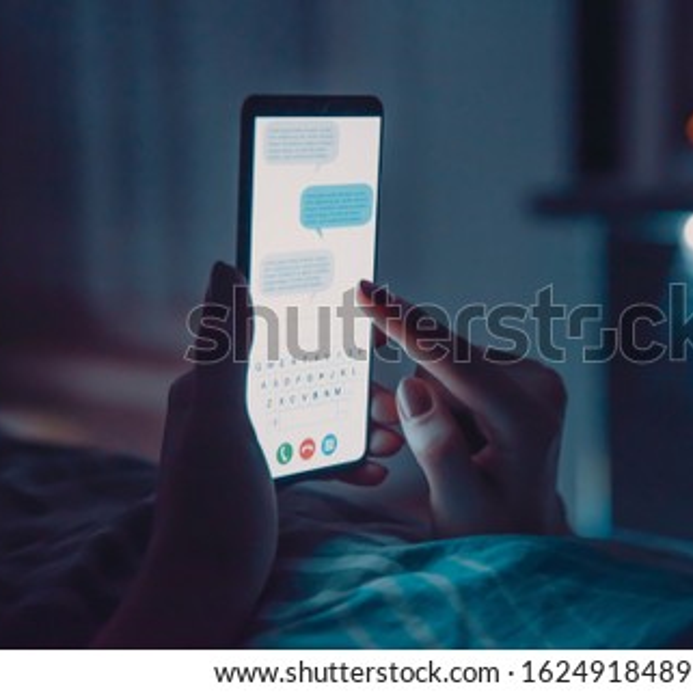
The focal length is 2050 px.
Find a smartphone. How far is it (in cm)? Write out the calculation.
Location: (307, 273)
Edges: (307, 100), (307, 476)
Size in pixels = 476 − 100 = 376 px
Real size ≈ 15.3 cm
Depth = focal length × real size ÷ size in pixels = 2050 × 15.3 ÷ 376 = 83.4 cm
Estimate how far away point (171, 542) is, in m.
0.707
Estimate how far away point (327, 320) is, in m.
0.842
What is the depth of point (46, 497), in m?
0.840
